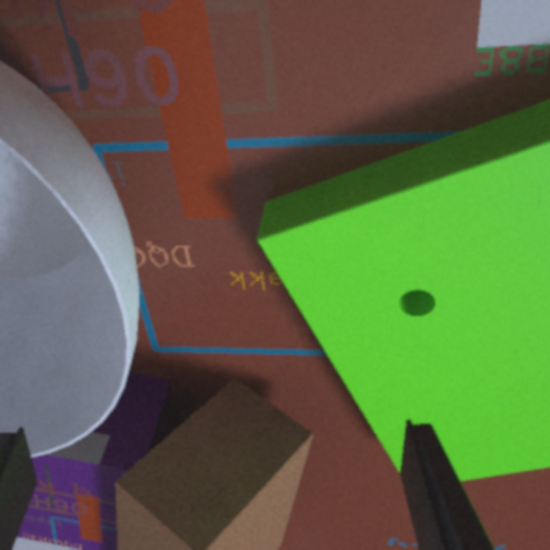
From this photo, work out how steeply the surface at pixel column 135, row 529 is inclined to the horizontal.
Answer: 30 deg.
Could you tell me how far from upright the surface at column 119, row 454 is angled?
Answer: 0 deg.
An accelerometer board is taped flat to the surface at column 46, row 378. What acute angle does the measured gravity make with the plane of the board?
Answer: 24 deg.
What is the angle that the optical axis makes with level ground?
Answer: 50 deg.
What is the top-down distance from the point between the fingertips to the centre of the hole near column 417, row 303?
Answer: 6.3 centimeters.
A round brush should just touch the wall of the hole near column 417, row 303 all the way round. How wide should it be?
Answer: 1.2 centimeters.
